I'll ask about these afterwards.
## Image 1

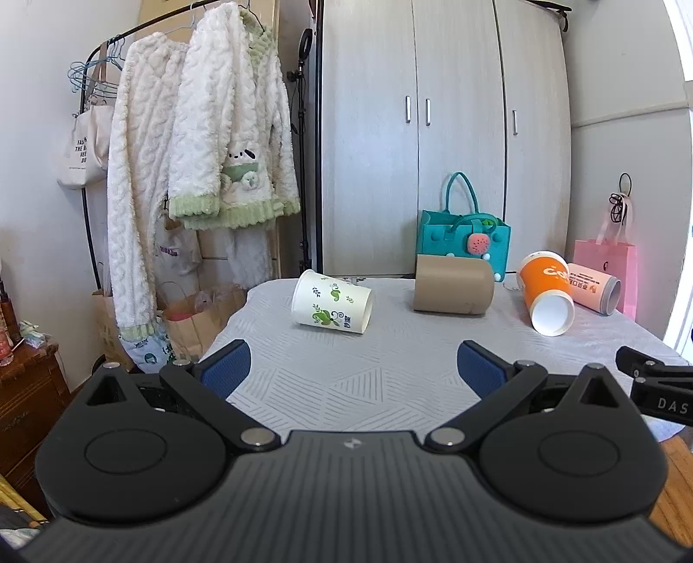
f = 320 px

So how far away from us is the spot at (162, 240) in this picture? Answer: about 41.9 in
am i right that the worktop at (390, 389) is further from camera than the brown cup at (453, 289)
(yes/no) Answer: no
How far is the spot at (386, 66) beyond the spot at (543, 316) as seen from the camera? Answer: about 23.6 in
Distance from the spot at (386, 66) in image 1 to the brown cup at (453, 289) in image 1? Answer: about 35.7 in
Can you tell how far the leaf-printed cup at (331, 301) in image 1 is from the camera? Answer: about 13.6 in
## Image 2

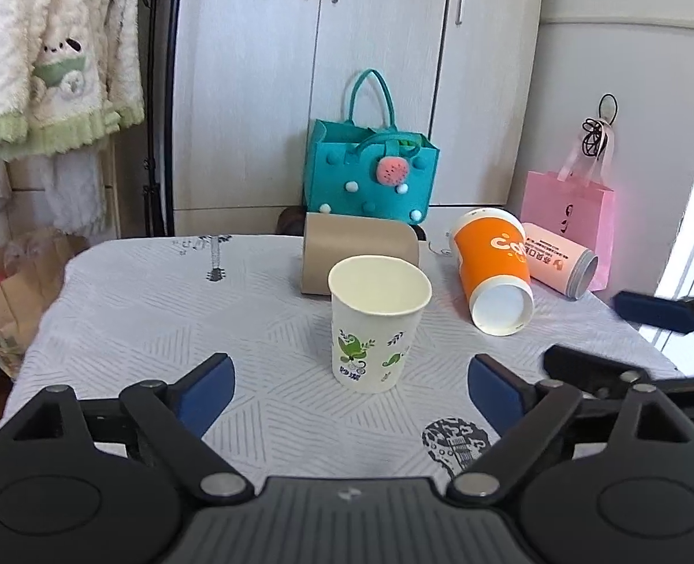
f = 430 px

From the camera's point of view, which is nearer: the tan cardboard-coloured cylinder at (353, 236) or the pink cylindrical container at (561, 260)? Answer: the tan cardboard-coloured cylinder
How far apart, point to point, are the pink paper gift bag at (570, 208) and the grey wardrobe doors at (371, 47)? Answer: about 25.8 in
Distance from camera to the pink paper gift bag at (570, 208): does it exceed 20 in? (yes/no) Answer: yes
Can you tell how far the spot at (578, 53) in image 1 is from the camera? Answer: about 34.0 in
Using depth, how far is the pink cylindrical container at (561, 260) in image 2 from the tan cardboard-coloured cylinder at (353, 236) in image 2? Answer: about 10.0 in
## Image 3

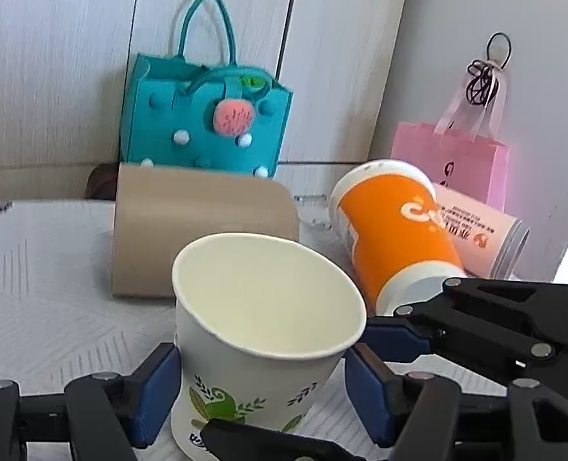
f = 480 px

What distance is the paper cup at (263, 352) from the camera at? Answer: about 5.2 in
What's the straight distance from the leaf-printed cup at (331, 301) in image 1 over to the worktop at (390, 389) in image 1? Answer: about 4.7 in
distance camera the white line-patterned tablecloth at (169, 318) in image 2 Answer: about 13.3 in
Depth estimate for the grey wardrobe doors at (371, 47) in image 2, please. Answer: about 37.8 in
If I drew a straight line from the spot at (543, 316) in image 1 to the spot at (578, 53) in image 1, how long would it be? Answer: about 51.5 in
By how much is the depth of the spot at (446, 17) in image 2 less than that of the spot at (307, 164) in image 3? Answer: 10.2 in
